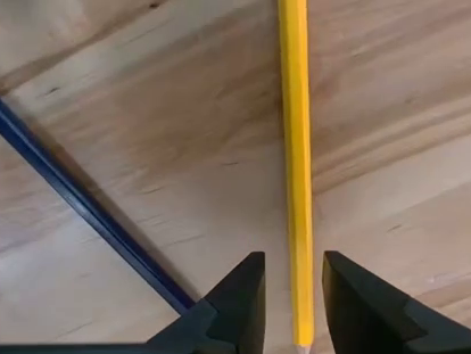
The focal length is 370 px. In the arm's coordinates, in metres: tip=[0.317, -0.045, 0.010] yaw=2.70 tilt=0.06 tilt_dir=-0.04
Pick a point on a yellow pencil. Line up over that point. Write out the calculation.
Yellow pencil: pixel (292, 169)
Going straight down, the gripper lands at: (296, 239)
Gap right in the image ≈ -0.003 m
Gap up in the image ≈ 0.024 m
Image right, in the arm's axes = (cos(yaw), sin(yaw)) = (cos(2.70), sin(2.70)) = (-0.904, 0.427)
Image up, in the arm's axes = (-sin(yaw), cos(yaw)) = (-0.427, -0.904)
Move = gap right × image right + gap up × image up = -0.003 × (-0.904, 0.427) + 0.024 × (-0.427, -0.904) = (-0.008, -0.023) m
New position = tip + move = (0.317, -0.045) + (-0.008, -0.023) = (0.309, -0.068) m
Length of the move = √((-0.008)² + (-0.023)²) = 0.024 m
Lined up before moving (within 0.02 m)? 0.024 ≥ 0.02, so no
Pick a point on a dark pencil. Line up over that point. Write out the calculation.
Dark pencil: pixel (64, 186)
Going straight down, the gripper lands at: (296, 239)
Gap right in the image ≈ -0.077 m
Gap up in the image ≈ 0.019 m
Image right, in the arm's axes = (cos(yaw), sin(yaw)) = (cos(2.70), sin(2.70)) = (-0.904, 0.427)
Image up, in the arm's axes = (-sin(yaw), cos(yaw)) = (-0.427, -0.904)
Move = gap right × image right + gap up × image up = -0.077 × (-0.904, 0.427) + 0.019 × (-0.427, -0.904) = (0.061, -0.050) m
New position = tip + move = (0.317, -0.045) + (0.061, -0.050) = (0.378, -0.095) m
Length of the move = √(0.061² + (-0.050)²) = 0.079 m
Lined up before moving (within 0.02 m)? 0.079 ≥ 0.02, so no
